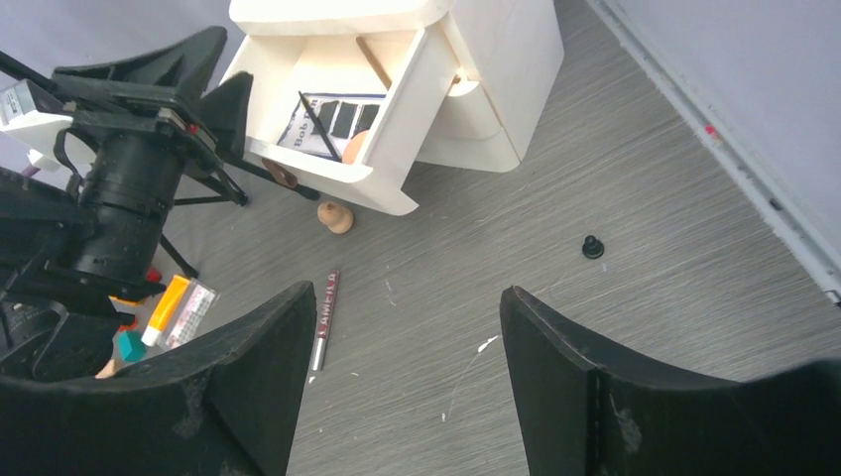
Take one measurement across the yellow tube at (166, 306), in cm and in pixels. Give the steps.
True span ≈ 12.0 cm
Endpoints: (146, 345), (182, 277)
Apparent span = √((182 − 146)² + (345 − 277)²) = 77 px
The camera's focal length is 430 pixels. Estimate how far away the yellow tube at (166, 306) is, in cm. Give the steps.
Distance from the camera = focal length × true span ÷ apparent span = 430 × 12.0 ÷ 77 = 67.0 cm
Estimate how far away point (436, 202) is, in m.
0.552
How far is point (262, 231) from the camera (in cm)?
68.1
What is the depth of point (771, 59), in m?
0.347
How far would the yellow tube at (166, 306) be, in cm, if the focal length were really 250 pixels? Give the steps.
Distance from the camera = focal length × true span ÷ apparent span = 250 × 12.0 ÷ 77 = 39.0 cm
